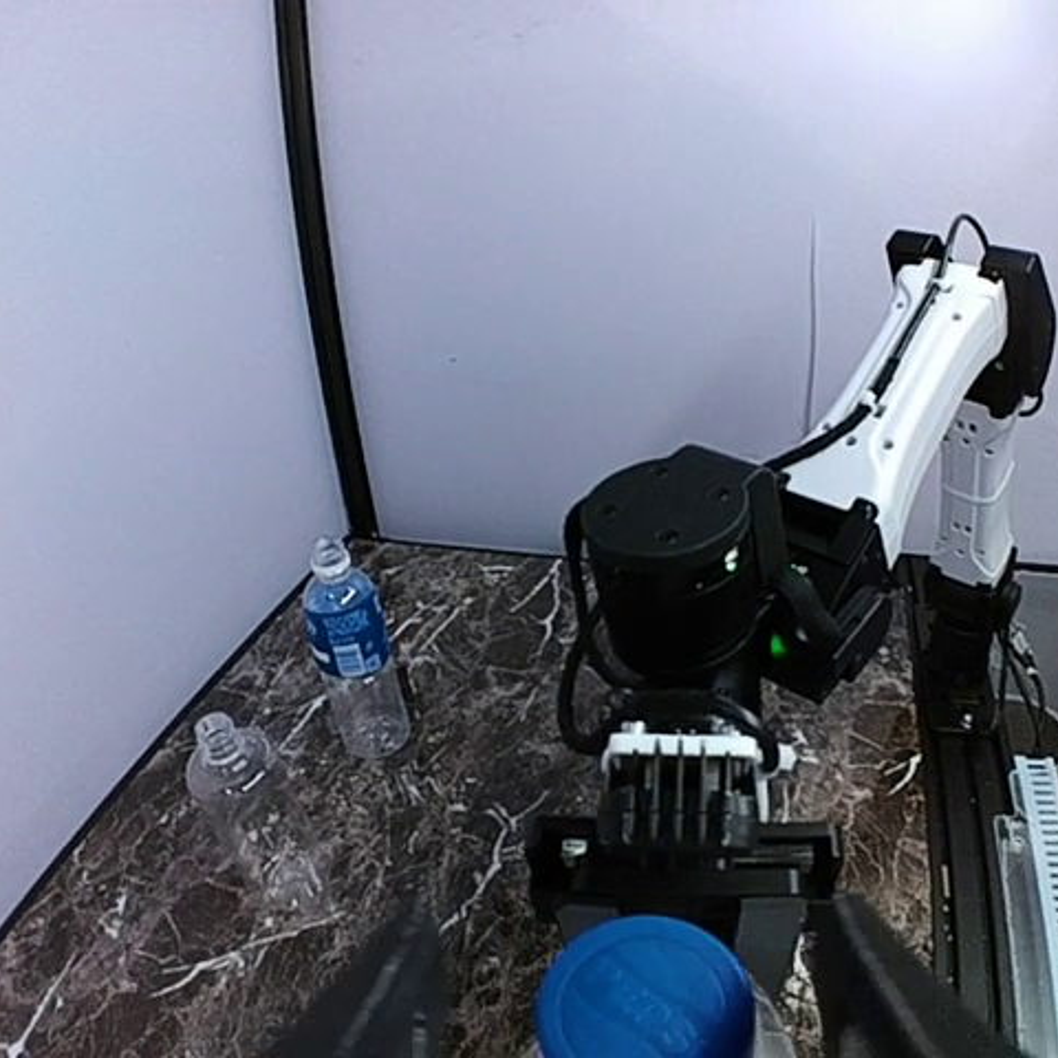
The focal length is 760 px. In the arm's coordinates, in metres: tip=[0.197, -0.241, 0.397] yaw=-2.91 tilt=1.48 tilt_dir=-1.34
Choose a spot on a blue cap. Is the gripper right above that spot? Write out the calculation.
Blue cap: at (644, 986)
Going straight down, the gripper lands at: (632, 931)
Gap right in the image ≈ 0.001 m
Gap up in the image ≈ -0.008 m
Image right, in the arm's axes = (cos(yaw), sin(yaw)) = (cos(-2.91), sin(-2.91)) = (-0.973, -0.230)
Image up, in the arm's axes = (-sin(yaw), cos(yaw)) = (0.230, -0.973)
Move = gap right × image right + gap up × image up = 0.001 × (-0.973, -0.230) + (-0.008) × (0.230, -0.973) = (-0.003, 0.008) m
New position = tip + move = (0.197, -0.241) + (-0.003, 0.008) = (0.194, -0.233) m
Distance to move = √((-0.003)² + 0.008²) = 0.009 m
Lined up (within 0.02 m)? 0.009 < 0.02, so yes
